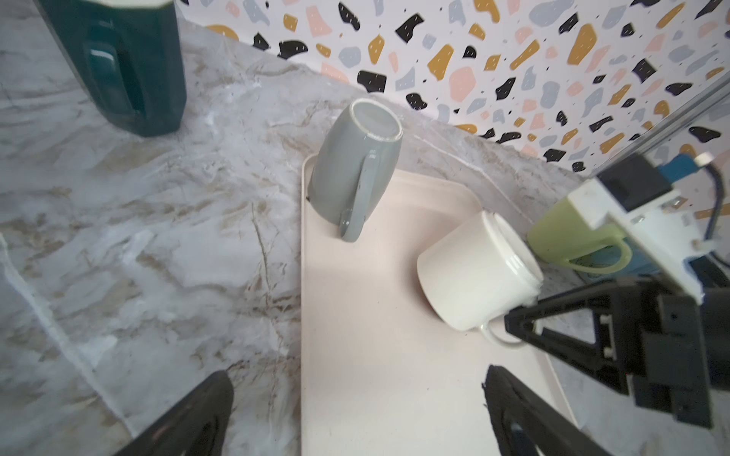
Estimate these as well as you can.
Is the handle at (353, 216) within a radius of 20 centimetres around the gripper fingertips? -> yes
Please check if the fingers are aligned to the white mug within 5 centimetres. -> no
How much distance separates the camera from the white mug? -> I'd say 21.2 centimetres.
